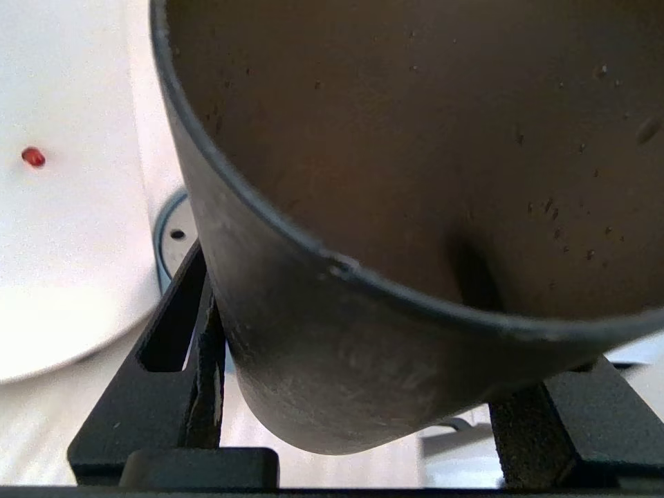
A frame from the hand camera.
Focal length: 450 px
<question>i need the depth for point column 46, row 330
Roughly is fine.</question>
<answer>~21 centimetres</answer>
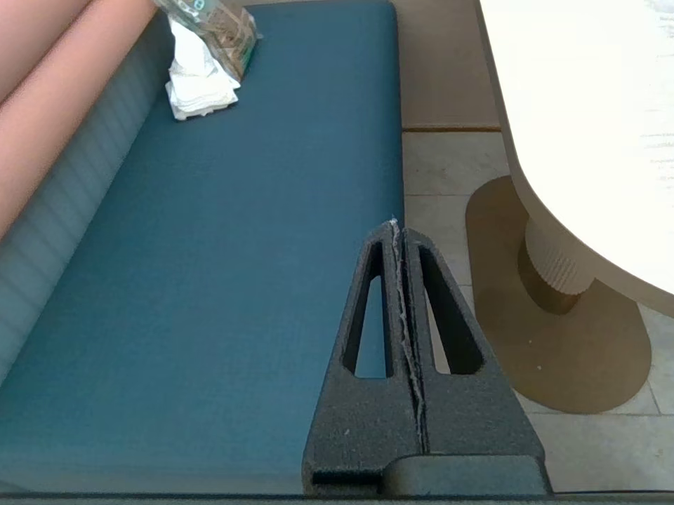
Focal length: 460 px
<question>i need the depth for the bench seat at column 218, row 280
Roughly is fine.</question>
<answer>~69 centimetres</answer>
